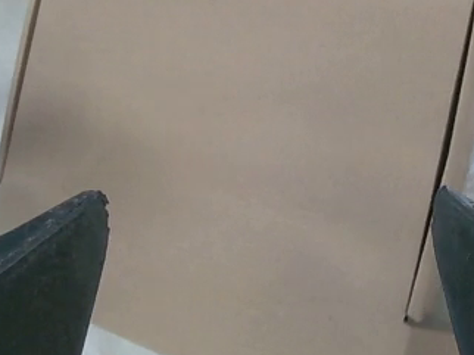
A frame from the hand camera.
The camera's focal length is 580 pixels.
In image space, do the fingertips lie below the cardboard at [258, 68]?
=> yes
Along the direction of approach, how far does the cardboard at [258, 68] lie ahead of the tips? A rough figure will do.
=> 5 in
